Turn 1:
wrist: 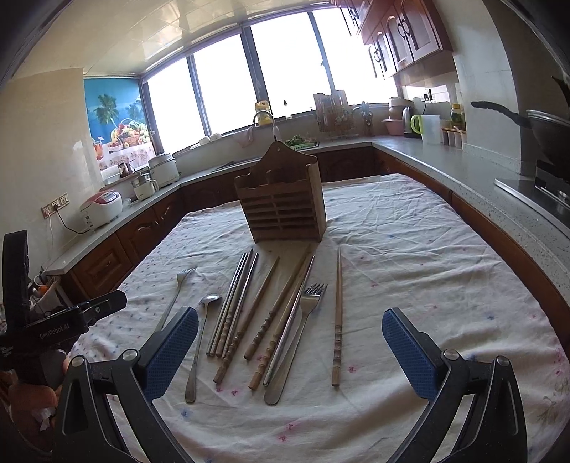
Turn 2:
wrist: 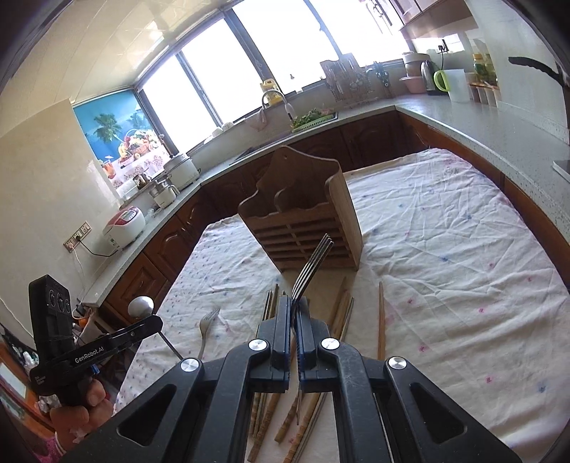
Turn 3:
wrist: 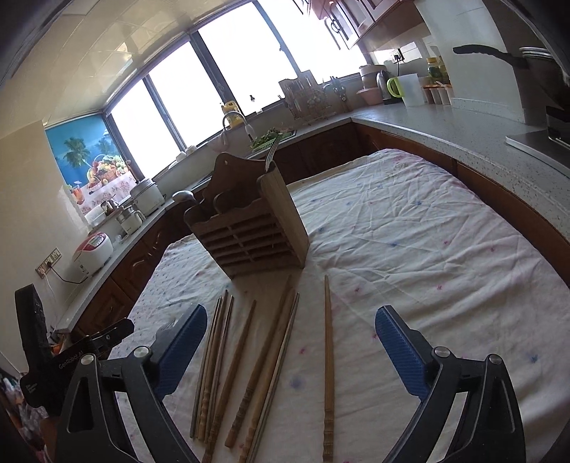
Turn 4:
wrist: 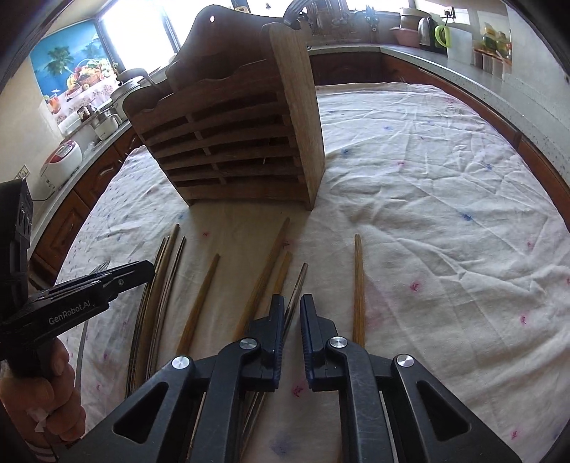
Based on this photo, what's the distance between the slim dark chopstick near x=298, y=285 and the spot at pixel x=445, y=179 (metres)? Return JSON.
{"value_m": 0.16}
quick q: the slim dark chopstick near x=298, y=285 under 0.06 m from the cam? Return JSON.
{"value": false}
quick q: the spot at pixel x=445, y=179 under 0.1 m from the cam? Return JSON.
{"value": false}
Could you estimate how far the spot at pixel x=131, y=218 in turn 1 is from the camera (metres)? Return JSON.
{"value_m": 1.06}
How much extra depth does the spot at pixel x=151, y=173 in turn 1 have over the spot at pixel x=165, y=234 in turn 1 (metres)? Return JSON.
{"value_m": 0.31}
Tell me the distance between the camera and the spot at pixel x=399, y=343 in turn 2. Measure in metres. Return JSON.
{"value_m": 0.20}
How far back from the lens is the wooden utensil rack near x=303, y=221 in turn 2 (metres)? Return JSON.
{"value_m": 0.28}
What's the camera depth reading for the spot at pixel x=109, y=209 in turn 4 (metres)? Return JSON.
{"value_m": 0.29}
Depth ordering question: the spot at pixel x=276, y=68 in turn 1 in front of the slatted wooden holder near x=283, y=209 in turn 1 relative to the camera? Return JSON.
{"value": false}
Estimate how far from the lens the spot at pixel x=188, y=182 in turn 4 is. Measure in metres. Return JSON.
{"value_m": 0.19}
